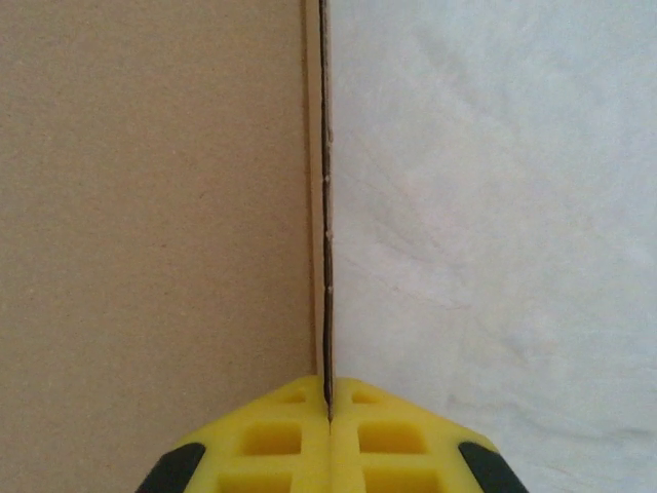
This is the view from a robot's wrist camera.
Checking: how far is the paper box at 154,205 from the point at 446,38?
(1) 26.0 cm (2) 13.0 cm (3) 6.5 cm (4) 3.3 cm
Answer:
2
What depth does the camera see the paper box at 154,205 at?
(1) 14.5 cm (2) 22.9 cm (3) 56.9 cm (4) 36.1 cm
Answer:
1
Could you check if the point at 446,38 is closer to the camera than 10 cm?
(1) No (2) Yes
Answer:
1
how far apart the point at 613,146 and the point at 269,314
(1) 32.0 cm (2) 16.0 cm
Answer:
2
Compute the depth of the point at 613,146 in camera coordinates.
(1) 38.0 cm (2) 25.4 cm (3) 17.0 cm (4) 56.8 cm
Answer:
3
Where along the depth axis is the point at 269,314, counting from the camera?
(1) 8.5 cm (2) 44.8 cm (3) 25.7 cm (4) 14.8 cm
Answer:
4
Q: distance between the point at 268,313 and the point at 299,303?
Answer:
1.2 cm.
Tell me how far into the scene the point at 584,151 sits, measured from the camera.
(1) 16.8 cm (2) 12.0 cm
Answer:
1
